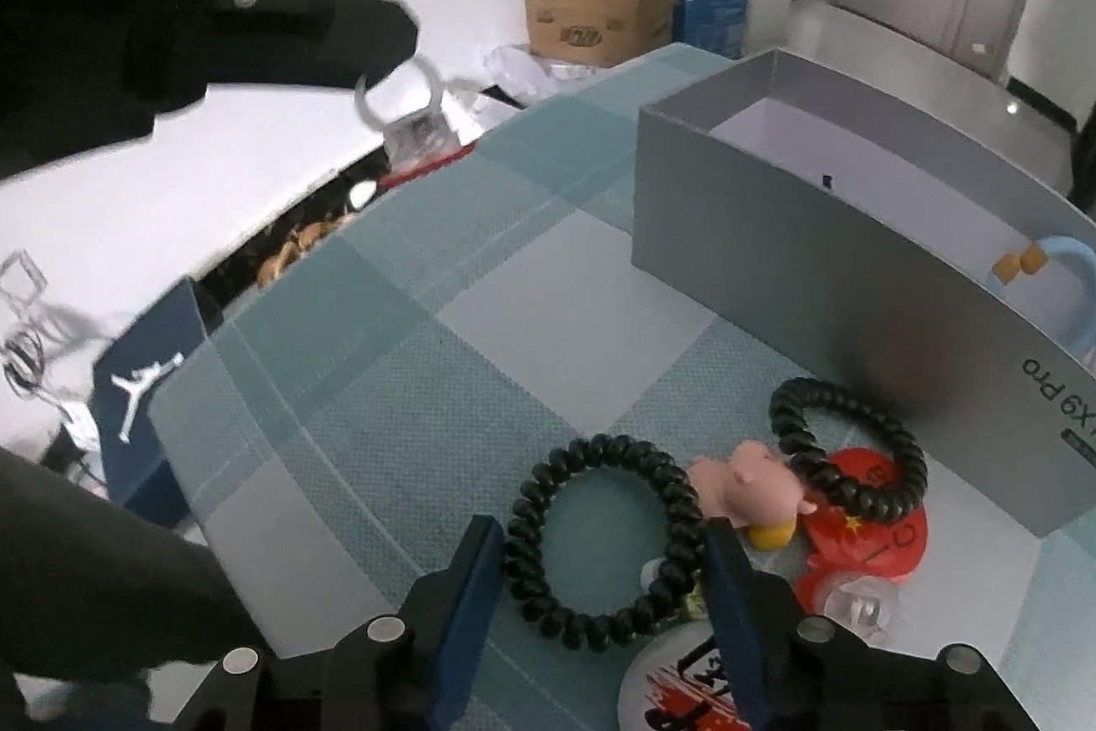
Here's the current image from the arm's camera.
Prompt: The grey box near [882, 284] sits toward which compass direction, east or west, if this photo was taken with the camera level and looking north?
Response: east

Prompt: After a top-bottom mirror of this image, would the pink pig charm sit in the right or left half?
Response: right

